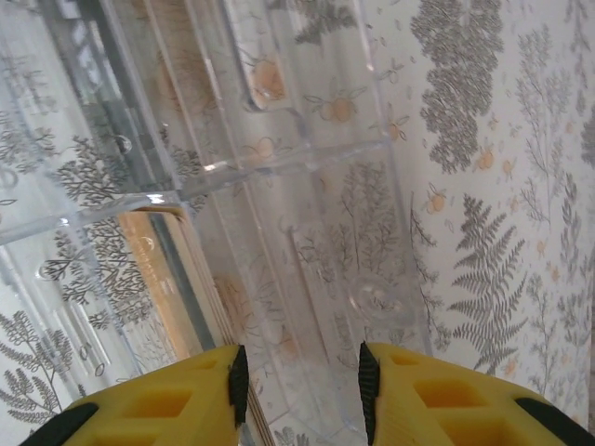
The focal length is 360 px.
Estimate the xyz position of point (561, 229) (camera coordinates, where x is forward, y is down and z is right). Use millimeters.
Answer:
(329, 7, 240)

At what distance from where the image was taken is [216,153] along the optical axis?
0.165m

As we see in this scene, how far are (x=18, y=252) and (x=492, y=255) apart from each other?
292mm

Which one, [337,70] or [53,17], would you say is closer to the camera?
[53,17]

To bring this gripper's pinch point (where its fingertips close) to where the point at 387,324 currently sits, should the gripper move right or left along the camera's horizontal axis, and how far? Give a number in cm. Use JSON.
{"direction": "right", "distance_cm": 5.4}

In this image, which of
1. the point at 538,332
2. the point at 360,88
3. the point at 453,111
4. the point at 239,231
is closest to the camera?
the point at 239,231

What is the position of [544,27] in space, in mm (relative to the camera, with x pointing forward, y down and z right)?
(279, -152, 190)

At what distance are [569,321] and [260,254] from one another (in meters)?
0.346

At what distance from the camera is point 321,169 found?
0.193m

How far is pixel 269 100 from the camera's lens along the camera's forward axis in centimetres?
17.5

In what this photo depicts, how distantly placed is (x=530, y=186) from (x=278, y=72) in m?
0.236

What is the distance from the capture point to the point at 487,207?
0.882 ft

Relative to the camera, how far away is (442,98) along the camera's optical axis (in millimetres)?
233

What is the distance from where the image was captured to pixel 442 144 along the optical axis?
0.238 metres

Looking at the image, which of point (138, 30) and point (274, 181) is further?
point (274, 181)

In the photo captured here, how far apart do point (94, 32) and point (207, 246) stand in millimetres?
96

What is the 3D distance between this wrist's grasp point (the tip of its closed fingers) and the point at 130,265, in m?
0.095

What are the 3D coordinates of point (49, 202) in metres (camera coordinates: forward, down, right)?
(0.135, -0.008, -0.094)

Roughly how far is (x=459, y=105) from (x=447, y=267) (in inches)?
4.35

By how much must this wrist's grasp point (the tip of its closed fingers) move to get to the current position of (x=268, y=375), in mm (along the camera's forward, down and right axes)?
(98, 45, -18)

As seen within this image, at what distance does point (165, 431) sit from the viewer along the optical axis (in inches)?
2.27

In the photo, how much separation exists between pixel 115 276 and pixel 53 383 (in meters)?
0.047

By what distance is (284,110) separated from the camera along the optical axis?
0.179 meters

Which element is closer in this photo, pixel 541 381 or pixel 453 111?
pixel 453 111

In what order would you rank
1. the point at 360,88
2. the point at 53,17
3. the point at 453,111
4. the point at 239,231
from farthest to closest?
the point at 453,111, the point at 360,88, the point at 239,231, the point at 53,17

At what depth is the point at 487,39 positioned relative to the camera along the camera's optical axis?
0.248 m

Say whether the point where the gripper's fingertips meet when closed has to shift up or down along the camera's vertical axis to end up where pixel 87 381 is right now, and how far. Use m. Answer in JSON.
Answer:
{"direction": "down", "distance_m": 0.030}
